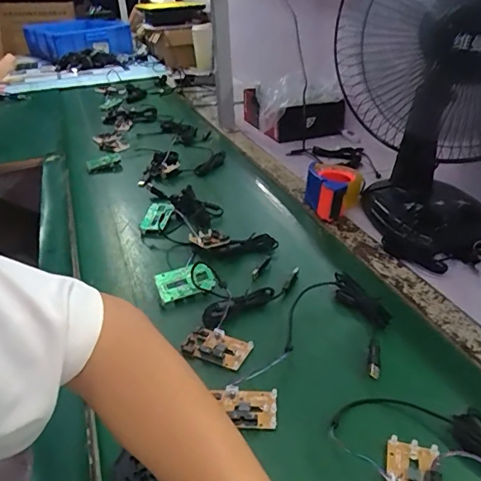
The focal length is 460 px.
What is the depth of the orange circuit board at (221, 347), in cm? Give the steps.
Edge pixels: (186, 338), (247, 357)
Actual size ~ 7.4 cm
Size in the image = sqrt((247 - 186)**2 + (357 - 338)**2) = 64 px
Depth = focal length * actual size / size in the image = 460 * 7.4 / 64 = 53.2 cm
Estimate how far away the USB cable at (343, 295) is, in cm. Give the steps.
Edge pixels: (227, 386), (389, 322)
Actual size ~ 20.1 cm
Size in the image = sqrt((389 - 227)**2 + (386 - 322)**2) = 174 px
Depth = focal length * actual size / size in the image = 460 * 20.1 / 174 = 53.1 cm
